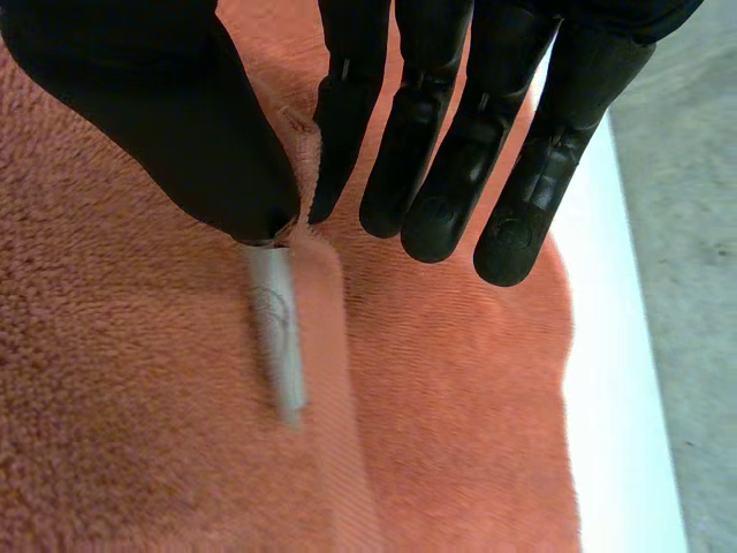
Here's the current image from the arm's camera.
**How far is the spot at pixel (671, 351) to the spot at pixel (671, 416), in cm? No need to be exact. Number only.**
7

**Please verify whether the lens is less than 10 cm from the spot at pixel (572, 402). (Y/N)**
N

**how far the spot at pixel (667, 224) from the spot at pixel (572, 402)
I need it in cm. No need to be exact. Number only.**
29

**how much further back is the spot at pixel (671, 416) compared to the spot at pixel (423, 371)
I need it in cm. No need to be exact. Number only.**
27

**delta depth the spot at pixel (667, 224) vs the spot at pixel (152, 257), in cm? No need to be exact. Number only.**
35

